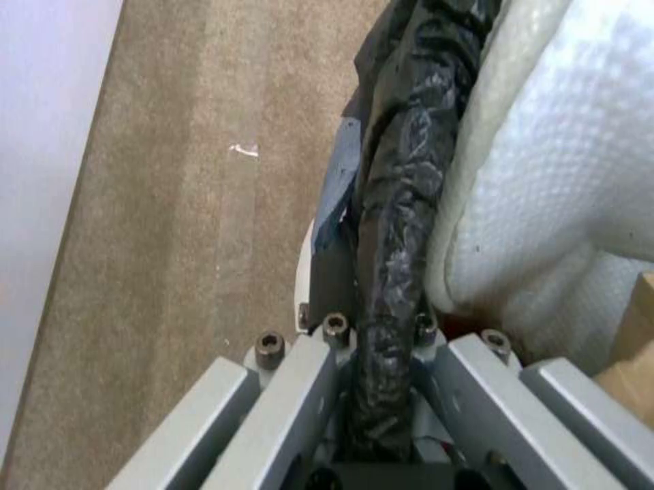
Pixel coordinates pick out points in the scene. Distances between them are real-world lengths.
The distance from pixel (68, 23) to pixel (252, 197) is 28.6 cm.
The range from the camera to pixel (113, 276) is 44.5 cm.
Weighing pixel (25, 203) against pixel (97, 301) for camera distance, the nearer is pixel (25, 203).
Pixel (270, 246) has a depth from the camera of 48.7 cm.
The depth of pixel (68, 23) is 43.3 cm.
